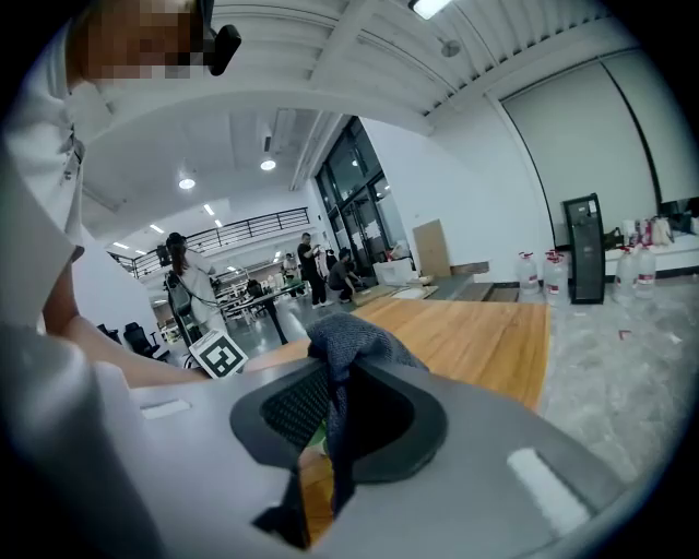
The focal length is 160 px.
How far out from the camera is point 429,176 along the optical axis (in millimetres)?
2445

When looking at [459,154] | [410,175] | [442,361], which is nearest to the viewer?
[442,361]

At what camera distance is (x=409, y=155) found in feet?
8.498

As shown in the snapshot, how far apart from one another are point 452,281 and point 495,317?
223.0 centimetres

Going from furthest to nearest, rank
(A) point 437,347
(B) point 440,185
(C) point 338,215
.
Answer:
1. (C) point 338,215
2. (B) point 440,185
3. (A) point 437,347

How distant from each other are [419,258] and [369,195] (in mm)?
2251

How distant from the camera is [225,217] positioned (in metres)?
5.513

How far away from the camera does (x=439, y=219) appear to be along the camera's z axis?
2.598m

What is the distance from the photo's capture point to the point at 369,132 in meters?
3.091

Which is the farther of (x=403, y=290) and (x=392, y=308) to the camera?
(x=403, y=290)

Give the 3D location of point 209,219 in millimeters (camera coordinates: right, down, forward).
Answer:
(-5399, -2215, 5265)

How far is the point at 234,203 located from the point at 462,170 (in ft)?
24.142

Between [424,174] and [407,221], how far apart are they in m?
0.967

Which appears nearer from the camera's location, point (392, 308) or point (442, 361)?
point (442, 361)

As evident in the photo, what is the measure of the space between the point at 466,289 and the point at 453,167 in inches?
75.48

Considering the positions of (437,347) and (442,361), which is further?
(437,347)

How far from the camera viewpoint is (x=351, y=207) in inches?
200.38

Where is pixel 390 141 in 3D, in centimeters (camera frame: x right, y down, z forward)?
(93.2, -276.7, 277.3)

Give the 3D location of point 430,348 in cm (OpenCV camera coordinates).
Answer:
(28.5, 24.4, 48.6)

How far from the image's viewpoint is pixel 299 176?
19.930 ft

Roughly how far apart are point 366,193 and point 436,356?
4658 millimetres

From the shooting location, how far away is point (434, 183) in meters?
2.439

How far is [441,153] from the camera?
2101mm
